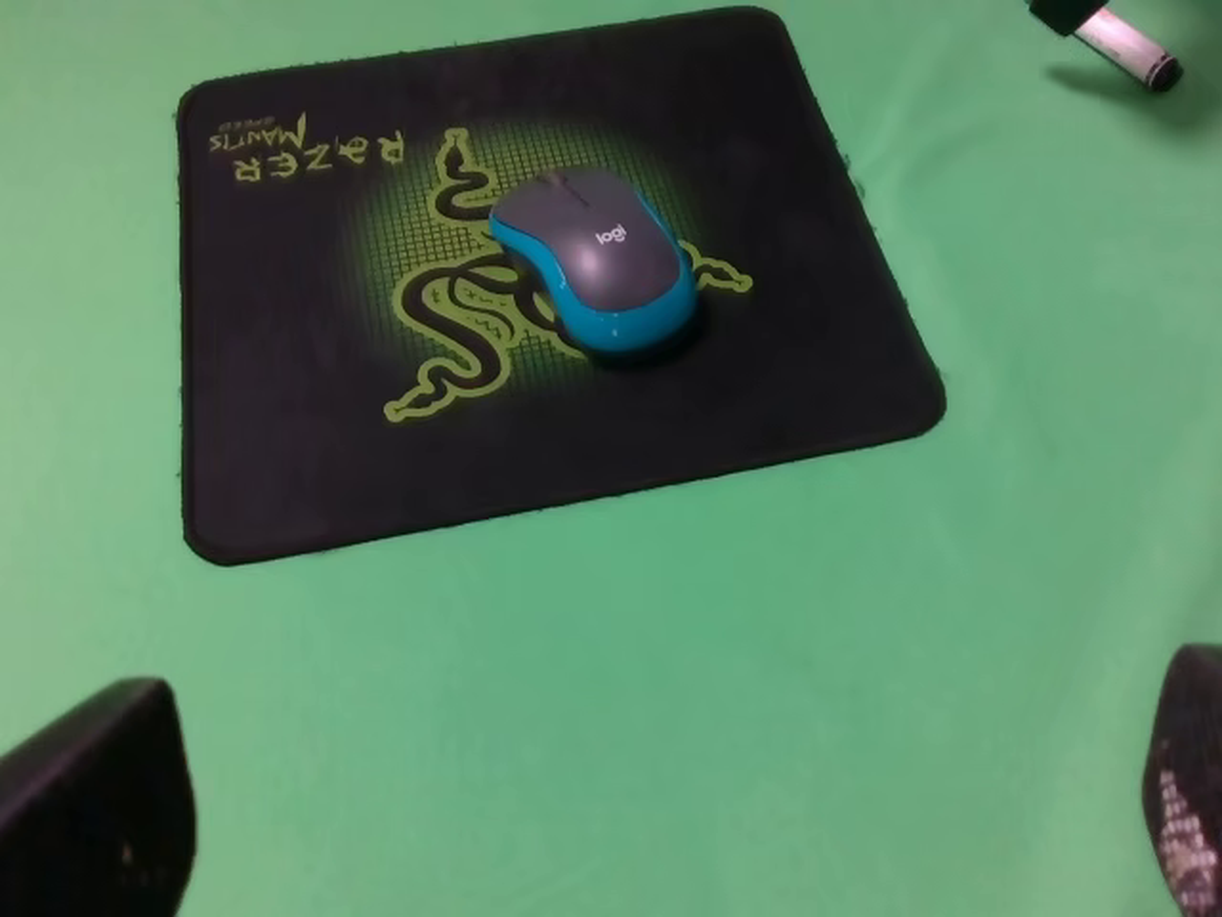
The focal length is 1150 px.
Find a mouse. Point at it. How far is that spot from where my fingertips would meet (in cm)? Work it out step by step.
Where the fingertips would meet: at (654, 747), depth ≈ 12.4 cm
Mouse: at (596, 258), depth ≈ 41.7 cm
Forward = object depth - fingertip depth = 41.7 - 12.4 = 29.3 cm
Right of the fingertips ≈ -1.3 cm
Down from the fingertips ≈ -10.4 cm
Straight-line distance = √(forward² + right² + down²) = √(29.3² + (-1.3)² + (-10.4)²) = 31.1 cm
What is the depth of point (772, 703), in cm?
36.6
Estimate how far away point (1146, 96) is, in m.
0.519
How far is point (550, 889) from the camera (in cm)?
33.6
